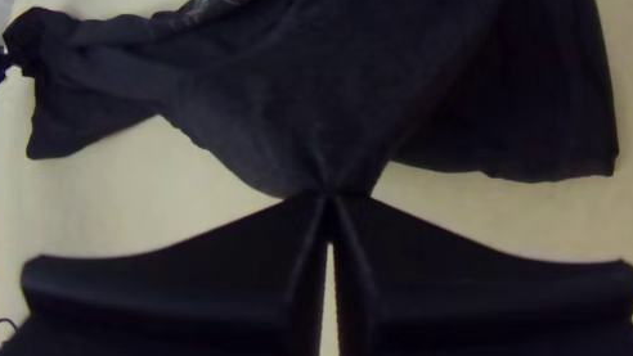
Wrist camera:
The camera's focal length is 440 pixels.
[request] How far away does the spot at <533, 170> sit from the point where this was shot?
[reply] 22.0 centimetres
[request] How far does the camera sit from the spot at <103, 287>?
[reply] 4.1 centimetres
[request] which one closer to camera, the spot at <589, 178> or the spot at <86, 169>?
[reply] The spot at <589, 178>
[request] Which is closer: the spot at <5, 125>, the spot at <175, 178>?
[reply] The spot at <175, 178>
